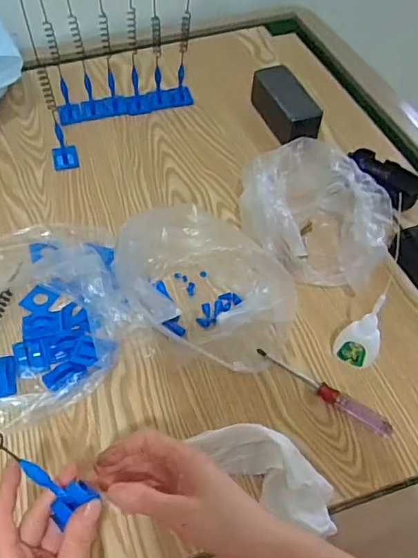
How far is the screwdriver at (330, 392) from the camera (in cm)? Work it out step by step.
Edge pixels: (256, 351), (392, 432)
Actual size across the view ≈ 16.1 cm
Apparent size = √((392 - 256)² + (432 - 351)²) = 158 px
Focal length ≈ 510 px
Distance from the camera = focal length × actual size / apparent size = 510 × 16.1 / 158 = 52.0 cm
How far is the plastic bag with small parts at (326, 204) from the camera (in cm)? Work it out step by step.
Edge pixels: (255, 159), (373, 272)
Actual size across the view ≈ 19.2 cm
Apparent size = √((373 - 255)² + (272 - 159)²) = 163 px
Distance from the camera = focal length × actual size / apparent size = 510 × 19.2 / 163 = 60.1 cm
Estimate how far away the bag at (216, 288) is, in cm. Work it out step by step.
Edge pixels: (122, 227), (282, 350)
Actual size across the view ≈ 21.6 cm
Apparent size = √((282 - 122)² + (350 - 227)²) = 202 px
Distance from the camera = focal length × actual size / apparent size = 510 × 21.6 / 202 = 54.5 cm
